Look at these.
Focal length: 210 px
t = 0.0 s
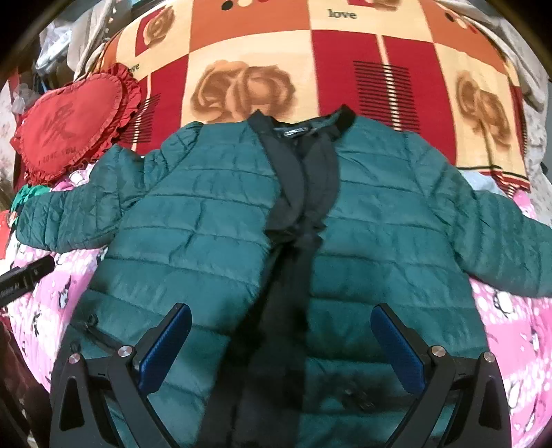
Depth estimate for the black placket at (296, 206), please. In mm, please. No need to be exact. 223 millimetres.
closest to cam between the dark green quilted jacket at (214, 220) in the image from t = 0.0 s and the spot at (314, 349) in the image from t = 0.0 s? The spot at (314, 349) in the image from t = 0.0 s.
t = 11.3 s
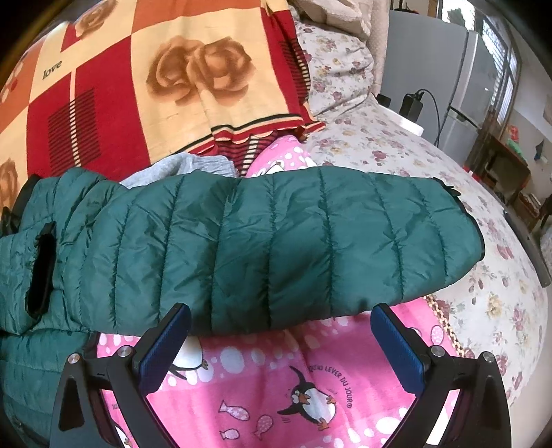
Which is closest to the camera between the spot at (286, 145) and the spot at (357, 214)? The spot at (357, 214).
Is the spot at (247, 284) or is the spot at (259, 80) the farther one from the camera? The spot at (259, 80).
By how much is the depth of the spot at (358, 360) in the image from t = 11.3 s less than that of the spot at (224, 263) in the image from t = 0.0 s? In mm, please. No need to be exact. 49 millimetres.
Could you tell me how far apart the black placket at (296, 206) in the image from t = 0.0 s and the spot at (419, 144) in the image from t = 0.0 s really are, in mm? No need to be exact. 221 millimetres.
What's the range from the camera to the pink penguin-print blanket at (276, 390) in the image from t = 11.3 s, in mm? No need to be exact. 141 millimetres.
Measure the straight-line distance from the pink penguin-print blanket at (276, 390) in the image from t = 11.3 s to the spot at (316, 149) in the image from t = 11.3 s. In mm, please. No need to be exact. 313 millimetres.
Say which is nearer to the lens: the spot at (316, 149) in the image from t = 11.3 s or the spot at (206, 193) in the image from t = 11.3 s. The spot at (206, 193) in the image from t = 11.3 s.
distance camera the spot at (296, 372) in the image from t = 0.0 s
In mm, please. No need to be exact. 130 millimetres.
